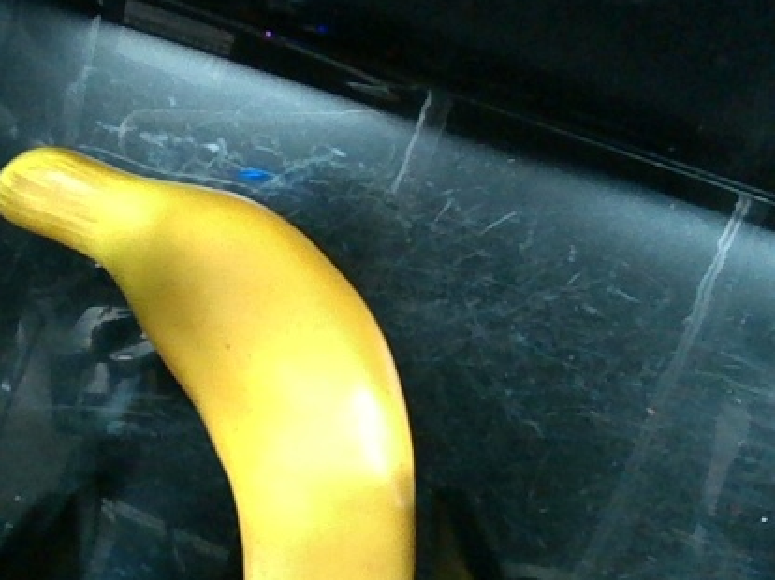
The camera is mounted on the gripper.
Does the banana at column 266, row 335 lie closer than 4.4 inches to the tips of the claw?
Yes
